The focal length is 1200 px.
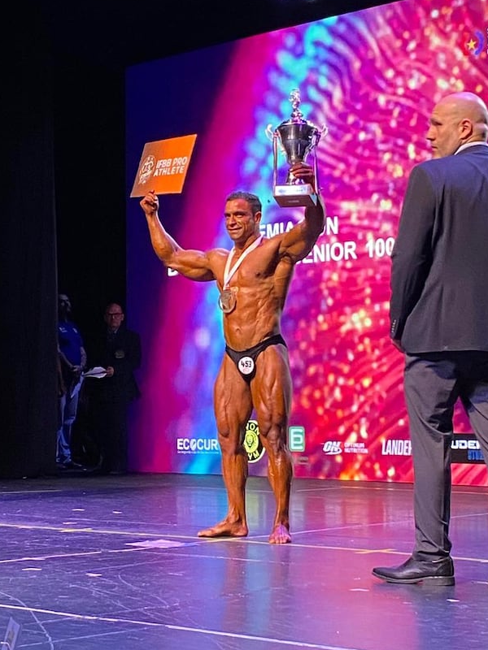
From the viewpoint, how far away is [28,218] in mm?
10137

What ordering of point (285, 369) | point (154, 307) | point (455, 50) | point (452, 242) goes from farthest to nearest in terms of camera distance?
point (154, 307) > point (455, 50) > point (285, 369) > point (452, 242)

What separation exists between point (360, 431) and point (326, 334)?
0.85m

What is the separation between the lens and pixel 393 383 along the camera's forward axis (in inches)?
368

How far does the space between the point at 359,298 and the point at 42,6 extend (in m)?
3.63

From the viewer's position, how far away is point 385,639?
115 inches

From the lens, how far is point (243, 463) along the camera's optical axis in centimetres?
535

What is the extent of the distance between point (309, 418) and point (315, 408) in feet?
0.35

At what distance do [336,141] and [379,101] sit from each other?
506mm

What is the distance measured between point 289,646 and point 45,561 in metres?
1.91

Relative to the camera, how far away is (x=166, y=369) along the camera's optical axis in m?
11.0

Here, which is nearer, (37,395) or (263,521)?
(263,521)

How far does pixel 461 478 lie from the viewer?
29.7 feet

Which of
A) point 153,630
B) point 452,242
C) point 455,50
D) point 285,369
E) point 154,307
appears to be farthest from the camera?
point 154,307

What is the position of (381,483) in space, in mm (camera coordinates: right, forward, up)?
(1063, 9281, -1227)

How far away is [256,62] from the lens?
10464 mm

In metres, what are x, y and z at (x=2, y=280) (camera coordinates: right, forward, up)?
(-2.04, 10.15, 0.38)

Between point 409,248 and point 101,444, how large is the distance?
7692mm

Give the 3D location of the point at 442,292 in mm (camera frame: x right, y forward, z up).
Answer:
(629, 3788, 102)

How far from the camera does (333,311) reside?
9.77 meters

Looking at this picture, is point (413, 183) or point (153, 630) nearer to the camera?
point (153, 630)

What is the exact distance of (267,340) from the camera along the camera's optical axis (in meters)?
5.26

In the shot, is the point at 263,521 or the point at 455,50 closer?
the point at 263,521
